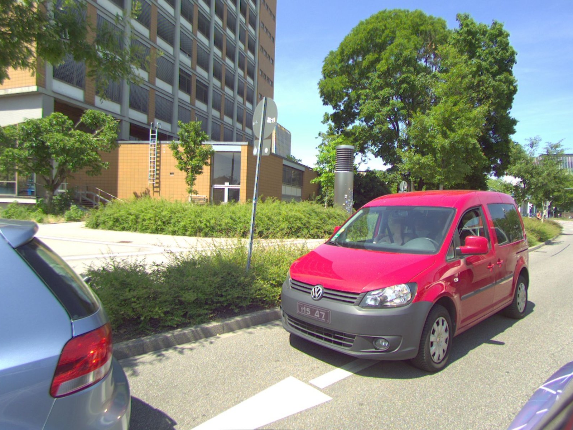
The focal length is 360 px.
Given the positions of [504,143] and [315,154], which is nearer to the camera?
[315,154]

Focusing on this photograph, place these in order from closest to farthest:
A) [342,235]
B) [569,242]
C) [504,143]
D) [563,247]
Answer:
[342,235] < [563,247] < [569,242] < [504,143]

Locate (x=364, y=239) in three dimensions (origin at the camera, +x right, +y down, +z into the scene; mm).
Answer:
(1003, 312, 4699)

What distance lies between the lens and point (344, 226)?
4959 millimetres

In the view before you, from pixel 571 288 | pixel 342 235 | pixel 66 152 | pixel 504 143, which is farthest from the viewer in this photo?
pixel 504 143

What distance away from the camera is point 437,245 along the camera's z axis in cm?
389

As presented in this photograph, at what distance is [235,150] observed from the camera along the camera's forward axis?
73.3ft

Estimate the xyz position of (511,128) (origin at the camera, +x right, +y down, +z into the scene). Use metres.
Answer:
(17.69, -6.57, 29.08)

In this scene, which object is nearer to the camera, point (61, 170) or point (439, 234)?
point (439, 234)

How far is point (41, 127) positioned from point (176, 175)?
26.1 ft

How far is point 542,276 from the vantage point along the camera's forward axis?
8821 millimetres

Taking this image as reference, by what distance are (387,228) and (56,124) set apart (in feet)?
70.0

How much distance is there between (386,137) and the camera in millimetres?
32567

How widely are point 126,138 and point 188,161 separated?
14792mm

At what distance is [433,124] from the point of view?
35.6 feet

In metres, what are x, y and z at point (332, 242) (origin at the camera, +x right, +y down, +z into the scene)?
(0.59, 0.34, 4.60)

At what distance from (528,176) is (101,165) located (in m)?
23.1

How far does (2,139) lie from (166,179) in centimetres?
908

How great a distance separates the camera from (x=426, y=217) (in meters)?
5.90

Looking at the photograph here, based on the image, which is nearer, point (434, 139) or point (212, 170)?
point (434, 139)

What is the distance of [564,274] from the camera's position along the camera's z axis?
9.21 m

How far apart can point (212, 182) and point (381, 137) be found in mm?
16908

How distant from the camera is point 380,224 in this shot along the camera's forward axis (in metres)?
5.63
